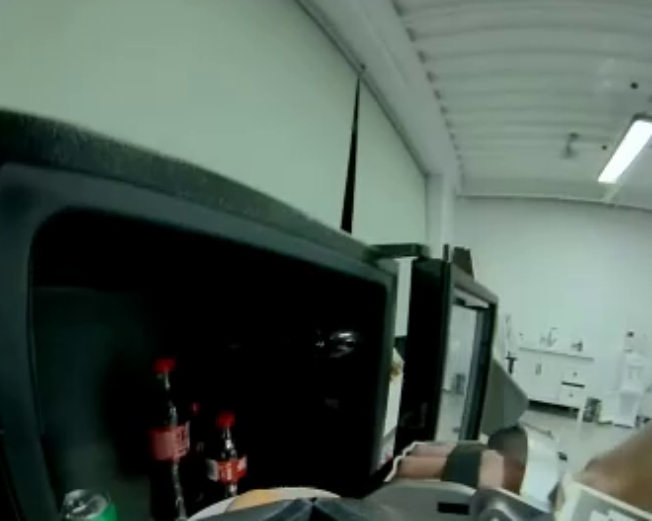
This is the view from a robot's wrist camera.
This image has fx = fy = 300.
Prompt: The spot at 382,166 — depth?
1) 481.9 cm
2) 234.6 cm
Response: 2)

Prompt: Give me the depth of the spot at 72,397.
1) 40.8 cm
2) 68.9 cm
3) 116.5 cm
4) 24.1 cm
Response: 4)

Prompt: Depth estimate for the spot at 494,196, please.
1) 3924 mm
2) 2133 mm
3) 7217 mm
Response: 1)

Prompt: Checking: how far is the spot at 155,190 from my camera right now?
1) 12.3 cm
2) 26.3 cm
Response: 1)

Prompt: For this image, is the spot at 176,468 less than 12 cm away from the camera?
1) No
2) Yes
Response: 1)

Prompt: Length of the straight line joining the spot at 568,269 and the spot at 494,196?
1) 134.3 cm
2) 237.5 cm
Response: 1)

